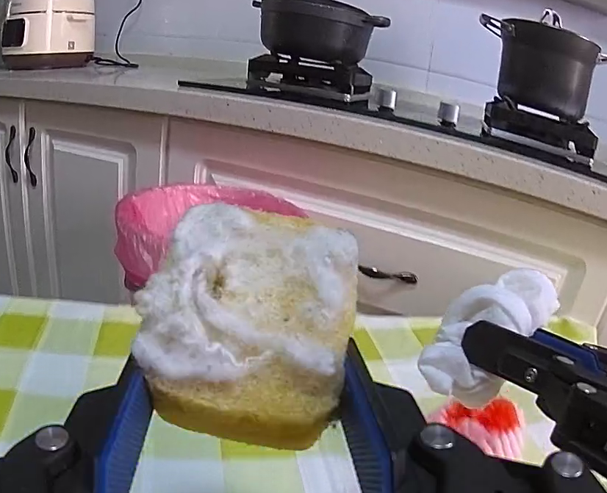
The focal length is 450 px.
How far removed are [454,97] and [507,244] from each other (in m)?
0.605

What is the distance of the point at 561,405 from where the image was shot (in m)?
0.122

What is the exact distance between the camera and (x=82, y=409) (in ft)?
0.275

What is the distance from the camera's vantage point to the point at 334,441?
336 mm

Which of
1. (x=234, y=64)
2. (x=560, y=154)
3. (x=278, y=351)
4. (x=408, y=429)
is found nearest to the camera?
(x=408, y=429)

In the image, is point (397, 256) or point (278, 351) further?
point (397, 256)

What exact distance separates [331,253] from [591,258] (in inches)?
23.12

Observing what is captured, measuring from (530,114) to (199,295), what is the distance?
2.545ft

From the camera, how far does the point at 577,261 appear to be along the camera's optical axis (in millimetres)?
562

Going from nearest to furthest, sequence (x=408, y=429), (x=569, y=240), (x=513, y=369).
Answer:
(x=408, y=429) → (x=513, y=369) → (x=569, y=240)

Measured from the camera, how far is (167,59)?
1258 mm

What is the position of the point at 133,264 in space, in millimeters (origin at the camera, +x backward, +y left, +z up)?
(-471, 185, -20)

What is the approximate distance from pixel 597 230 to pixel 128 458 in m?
0.637

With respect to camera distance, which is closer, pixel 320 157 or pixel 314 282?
pixel 314 282

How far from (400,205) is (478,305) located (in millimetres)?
448

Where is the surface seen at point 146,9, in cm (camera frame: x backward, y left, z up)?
(-122.4, 47.4, 75.0)

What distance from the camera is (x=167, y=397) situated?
0.100m

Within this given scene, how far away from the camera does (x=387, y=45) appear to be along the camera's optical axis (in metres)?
1.072

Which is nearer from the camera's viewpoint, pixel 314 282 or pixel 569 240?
pixel 314 282

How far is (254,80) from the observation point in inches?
32.46

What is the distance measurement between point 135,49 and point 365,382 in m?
1.459

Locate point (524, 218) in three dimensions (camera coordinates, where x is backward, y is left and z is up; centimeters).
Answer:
(-56.6, -30.2, 3.6)

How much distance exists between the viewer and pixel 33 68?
99.9 cm
